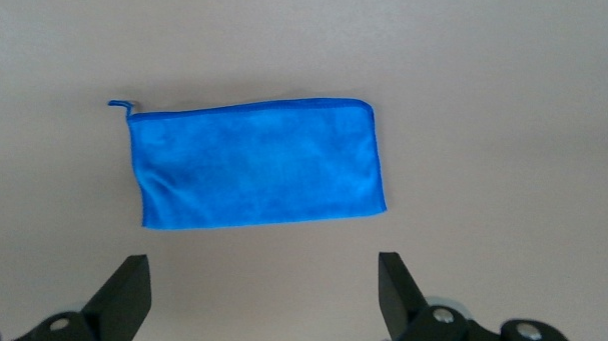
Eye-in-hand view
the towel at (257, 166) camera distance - 46.2 cm
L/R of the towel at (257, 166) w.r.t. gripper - left
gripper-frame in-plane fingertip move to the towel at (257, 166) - 2.5 cm to the left; 3.1 cm down
